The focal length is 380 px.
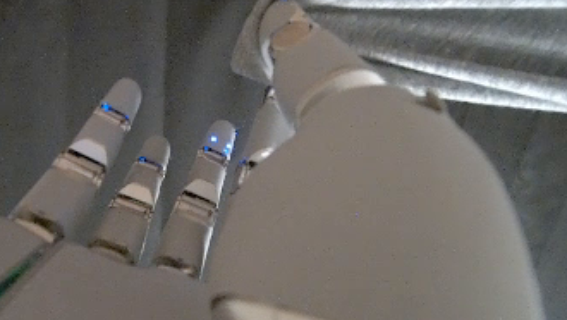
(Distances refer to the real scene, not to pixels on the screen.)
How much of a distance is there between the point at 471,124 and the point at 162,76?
384mm

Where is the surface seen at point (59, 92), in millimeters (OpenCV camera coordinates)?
(-251, -71, 387)

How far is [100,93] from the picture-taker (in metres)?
0.399

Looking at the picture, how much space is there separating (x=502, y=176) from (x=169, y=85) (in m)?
0.447

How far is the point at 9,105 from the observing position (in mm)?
377

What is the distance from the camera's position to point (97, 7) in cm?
37.5

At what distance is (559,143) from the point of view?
57.8 cm

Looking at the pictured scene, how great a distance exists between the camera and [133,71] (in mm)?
401

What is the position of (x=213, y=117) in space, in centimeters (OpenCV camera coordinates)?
(-8.4, -4.5, 43.8)

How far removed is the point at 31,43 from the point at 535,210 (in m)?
0.667

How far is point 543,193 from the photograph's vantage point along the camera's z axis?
1.945 ft

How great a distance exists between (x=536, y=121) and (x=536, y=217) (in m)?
0.127

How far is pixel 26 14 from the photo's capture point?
14.11 inches

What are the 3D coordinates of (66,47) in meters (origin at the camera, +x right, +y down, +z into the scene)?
(-0.236, -0.114, 0.377)

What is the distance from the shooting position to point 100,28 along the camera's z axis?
15.00 inches

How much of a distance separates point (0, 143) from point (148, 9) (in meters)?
0.225

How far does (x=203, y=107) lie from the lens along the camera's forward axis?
43.2cm
